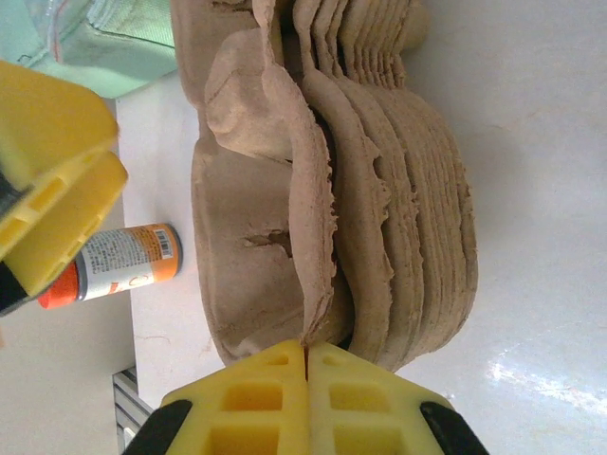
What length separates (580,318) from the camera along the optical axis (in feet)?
0.494

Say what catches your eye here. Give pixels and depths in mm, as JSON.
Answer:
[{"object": "top carrier", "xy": [270, 190], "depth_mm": 156}, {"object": "small orange bottle", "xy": [114, 261], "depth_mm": 296}]

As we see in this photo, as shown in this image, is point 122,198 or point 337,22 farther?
point 122,198

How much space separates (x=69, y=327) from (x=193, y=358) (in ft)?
0.653

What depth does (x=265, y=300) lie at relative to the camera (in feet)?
0.492

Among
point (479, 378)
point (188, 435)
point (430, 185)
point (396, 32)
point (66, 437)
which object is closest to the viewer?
point (188, 435)

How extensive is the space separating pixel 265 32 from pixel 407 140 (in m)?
0.052

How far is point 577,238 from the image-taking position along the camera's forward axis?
148mm

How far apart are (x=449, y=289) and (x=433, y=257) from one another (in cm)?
1.4

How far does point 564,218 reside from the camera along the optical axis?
15.0cm

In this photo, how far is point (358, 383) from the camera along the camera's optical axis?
0.071m

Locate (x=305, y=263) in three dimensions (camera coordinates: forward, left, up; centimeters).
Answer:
(9.2, -0.1, -0.9)

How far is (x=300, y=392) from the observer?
67 mm

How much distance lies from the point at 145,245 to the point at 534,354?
28.5 cm

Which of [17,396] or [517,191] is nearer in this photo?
[517,191]

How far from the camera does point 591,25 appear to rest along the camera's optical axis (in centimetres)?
13.7

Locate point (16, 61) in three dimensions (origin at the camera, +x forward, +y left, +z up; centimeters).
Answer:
(30.4, 23.5, 13.7)

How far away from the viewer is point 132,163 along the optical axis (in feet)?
1.269
